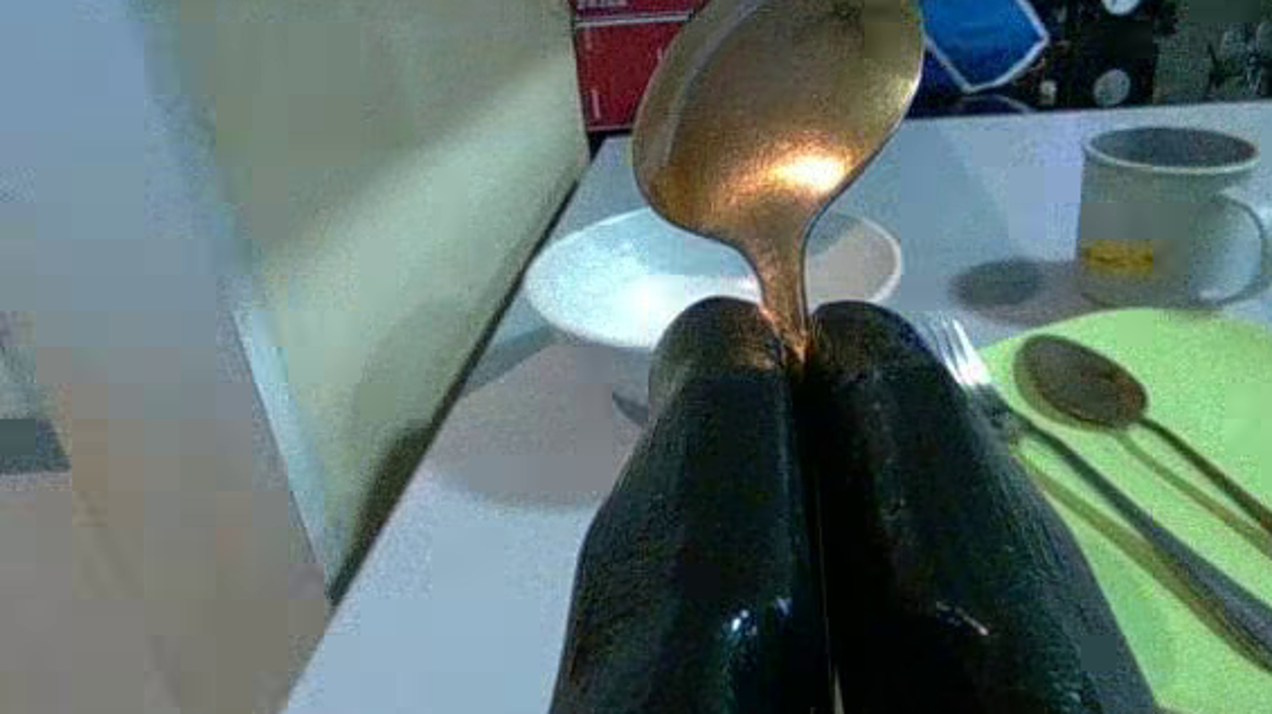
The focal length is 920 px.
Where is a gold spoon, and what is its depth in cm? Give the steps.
Pixel: (775, 106)
Edges: (653, 71), (867, 164)
Apparent size = √((867 − 653)² + (164 − 71)²) = 233 px
Real size ≈ 3.3 cm
Depth = focal length × real size / apparent size = 920 × 3.3 / 233 = 13.0 cm
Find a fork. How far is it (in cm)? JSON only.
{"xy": [1129, 501], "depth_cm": 30.9}
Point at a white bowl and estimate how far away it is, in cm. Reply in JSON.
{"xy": [678, 269], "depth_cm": 43.2}
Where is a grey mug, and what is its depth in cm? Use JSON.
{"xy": [1169, 215], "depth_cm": 42.4}
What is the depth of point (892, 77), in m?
0.122
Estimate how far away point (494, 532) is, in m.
0.333
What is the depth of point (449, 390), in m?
0.484
